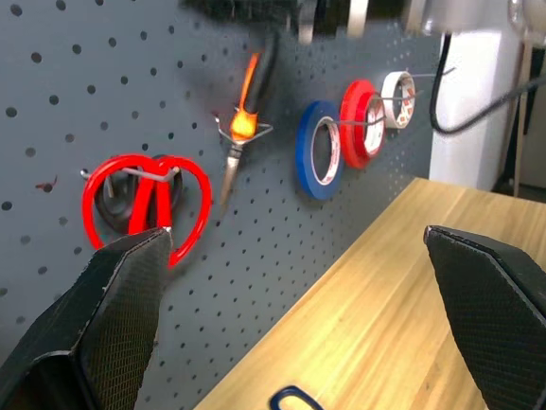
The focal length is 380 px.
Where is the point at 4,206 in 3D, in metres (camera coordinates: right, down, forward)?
(-0.156, 0.001, 0.210)

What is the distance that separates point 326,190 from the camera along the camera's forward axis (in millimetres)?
448

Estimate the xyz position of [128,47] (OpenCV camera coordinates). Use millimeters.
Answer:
(-96, -104, 242)

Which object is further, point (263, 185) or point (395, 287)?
point (395, 287)

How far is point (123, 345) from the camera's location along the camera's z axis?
0.070 metres

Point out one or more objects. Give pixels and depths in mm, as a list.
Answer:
- pliers (243, 119): 303 mm

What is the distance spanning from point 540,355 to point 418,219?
23.36 inches

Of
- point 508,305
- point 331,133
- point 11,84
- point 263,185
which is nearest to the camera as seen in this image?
point 508,305

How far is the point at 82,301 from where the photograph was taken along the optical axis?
0.065 meters

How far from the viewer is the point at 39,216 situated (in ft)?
0.738

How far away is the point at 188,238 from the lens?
295 mm

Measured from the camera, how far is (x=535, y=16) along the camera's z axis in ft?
0.726

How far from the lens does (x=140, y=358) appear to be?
78mm

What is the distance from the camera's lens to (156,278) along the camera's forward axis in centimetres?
9.1

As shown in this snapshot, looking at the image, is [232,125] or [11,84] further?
[232,125]

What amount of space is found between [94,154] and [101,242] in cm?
5.9

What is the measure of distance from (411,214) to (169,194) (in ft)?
1.598

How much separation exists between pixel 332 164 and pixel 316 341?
211mm
